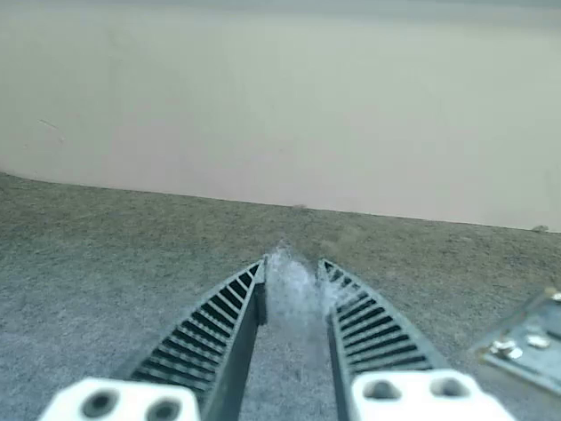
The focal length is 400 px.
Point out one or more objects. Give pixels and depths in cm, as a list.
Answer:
- pale wall (279, 105): 42.6 cm

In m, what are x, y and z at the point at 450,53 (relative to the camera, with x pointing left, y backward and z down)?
(-0.161, -0.383, -0.149)

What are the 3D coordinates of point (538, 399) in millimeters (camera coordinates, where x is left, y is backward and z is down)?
(-162, -253, 119)

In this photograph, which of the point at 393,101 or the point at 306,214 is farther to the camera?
the point at 306,214

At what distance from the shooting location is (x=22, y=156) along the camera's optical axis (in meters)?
0.495

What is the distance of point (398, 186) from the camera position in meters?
0.448

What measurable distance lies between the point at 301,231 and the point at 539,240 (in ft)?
0.817

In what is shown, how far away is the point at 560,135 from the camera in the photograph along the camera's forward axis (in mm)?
403

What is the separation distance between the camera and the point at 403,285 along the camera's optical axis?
1.156 feet

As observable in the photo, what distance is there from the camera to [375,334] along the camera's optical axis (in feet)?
0.319

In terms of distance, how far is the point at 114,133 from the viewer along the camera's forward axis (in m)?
0.466

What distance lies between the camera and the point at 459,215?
454 millimetres

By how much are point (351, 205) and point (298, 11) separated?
212mm

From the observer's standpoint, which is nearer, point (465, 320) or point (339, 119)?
point (465, 320)

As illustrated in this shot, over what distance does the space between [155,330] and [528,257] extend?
0.353m

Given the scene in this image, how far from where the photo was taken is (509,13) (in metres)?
0.362

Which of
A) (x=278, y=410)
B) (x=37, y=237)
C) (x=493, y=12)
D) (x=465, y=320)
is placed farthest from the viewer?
(x=37, y=237)

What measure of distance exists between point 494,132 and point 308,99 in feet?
0.630
